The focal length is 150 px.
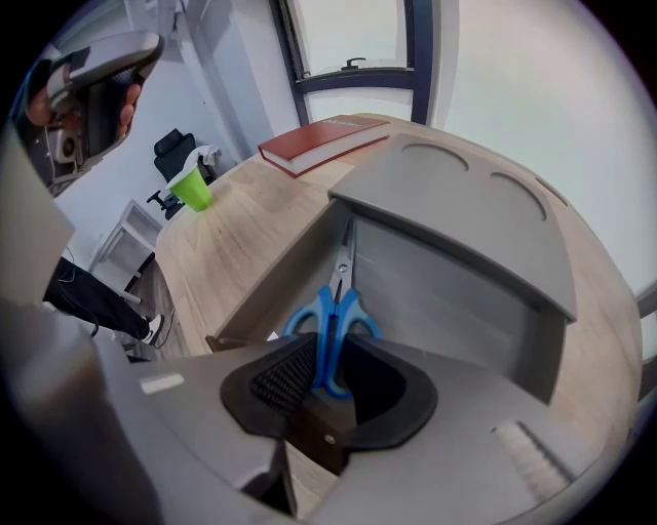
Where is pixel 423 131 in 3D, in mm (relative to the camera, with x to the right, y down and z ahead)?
(209, -290, 260)

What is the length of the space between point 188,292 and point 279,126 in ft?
4.336

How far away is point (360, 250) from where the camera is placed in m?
0.137

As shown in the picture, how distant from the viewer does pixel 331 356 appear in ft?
0.324

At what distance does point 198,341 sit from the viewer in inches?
4.93

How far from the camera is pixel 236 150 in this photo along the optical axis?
54.91 inches

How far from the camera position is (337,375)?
9.6 cm

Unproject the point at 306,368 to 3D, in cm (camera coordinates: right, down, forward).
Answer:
(-1.6, 7.1, 8.8)

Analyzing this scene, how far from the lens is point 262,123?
929mm

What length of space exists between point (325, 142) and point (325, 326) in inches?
11.22

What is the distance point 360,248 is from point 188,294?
21.4 cm

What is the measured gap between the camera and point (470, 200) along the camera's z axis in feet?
0.345

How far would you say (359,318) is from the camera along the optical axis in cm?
11.0

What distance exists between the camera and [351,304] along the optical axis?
0.113 m

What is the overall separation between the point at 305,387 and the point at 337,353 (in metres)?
0.033

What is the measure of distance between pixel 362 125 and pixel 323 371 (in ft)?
1.321

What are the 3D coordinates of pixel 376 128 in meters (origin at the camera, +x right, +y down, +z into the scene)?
(0.095, -0.275, 0.262)
